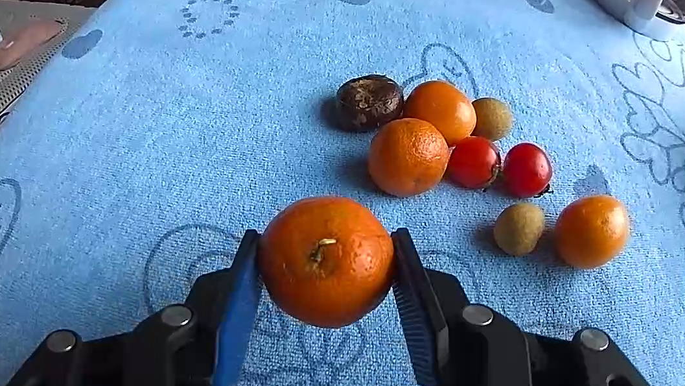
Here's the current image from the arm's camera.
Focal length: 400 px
### How wide do my fingers need to spread to hold the orange at column 325, row 260?
0.036 m

### What is the distance between the orange at column 325, row 260 and the blue tabletop at column 137, row 111, measured point to point?
0.176 m

### Compute the depth of the blue tabletop at column 137, row 111 in camera coordinates.
0.222 m

